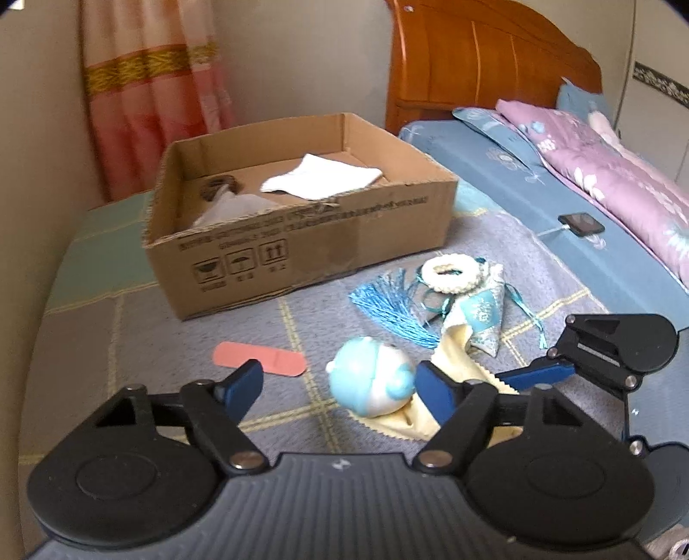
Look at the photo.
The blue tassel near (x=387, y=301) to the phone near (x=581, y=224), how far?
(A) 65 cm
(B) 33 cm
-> A
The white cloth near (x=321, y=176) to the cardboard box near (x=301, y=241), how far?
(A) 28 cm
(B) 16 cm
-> B
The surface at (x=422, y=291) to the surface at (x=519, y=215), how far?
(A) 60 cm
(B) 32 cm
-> A
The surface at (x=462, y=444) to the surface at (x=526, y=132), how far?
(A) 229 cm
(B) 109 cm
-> B
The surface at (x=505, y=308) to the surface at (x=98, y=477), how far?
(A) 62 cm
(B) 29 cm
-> B
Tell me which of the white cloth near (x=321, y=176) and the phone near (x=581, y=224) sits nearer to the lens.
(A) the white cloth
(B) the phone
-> A
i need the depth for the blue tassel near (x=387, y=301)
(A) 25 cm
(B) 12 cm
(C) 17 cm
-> A
